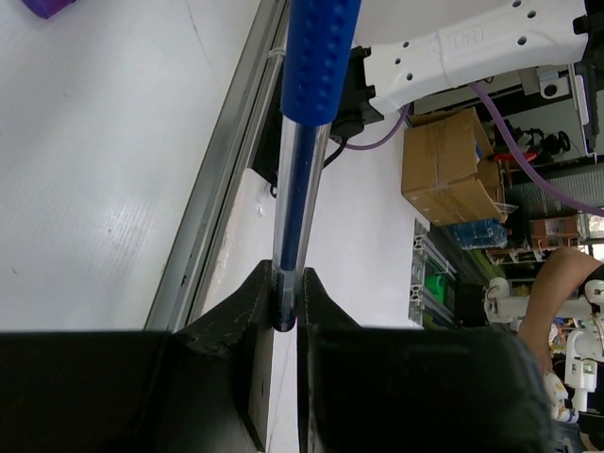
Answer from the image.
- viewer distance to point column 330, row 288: 22.6 inches
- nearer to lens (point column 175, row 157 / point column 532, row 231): Point column 175, row 157
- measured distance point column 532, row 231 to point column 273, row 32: 180.3 inches
